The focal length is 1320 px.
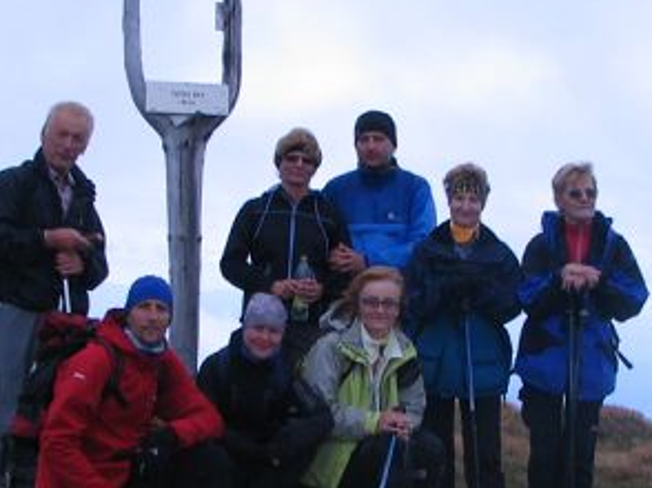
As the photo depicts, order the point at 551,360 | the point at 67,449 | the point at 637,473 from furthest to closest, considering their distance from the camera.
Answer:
1. the point at 637,473
2. the point at 551,360
3. the point at 67,449

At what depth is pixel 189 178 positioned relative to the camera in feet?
32.1

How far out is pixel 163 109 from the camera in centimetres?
974

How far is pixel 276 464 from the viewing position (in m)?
8.33

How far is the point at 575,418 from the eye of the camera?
865 cm

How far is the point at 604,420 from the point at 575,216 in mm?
9680

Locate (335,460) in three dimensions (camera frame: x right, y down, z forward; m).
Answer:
(0.06, 1.36, 8.28)

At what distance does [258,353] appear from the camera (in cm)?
815

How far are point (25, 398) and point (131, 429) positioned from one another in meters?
0.74

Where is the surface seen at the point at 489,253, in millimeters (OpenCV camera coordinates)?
(1076, 67, 8716)

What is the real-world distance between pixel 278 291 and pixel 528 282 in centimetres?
168

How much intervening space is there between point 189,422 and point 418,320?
1.75 meters

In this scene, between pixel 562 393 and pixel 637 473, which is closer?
pixel 562 393

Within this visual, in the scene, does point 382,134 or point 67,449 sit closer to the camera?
point 67,449

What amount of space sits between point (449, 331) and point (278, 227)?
1.33 metres

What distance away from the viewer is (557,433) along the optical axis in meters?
8.78

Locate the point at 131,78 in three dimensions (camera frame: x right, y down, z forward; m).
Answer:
(-1.40, -1.19, 9.81)

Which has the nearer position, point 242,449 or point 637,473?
point 242,449

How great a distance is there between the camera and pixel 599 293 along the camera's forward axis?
343 inches

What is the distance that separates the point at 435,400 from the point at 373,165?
1.64 m

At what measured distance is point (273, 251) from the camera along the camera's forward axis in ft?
28.9

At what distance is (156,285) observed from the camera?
303 inches

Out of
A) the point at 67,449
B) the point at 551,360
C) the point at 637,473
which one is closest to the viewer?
the point at 67,449
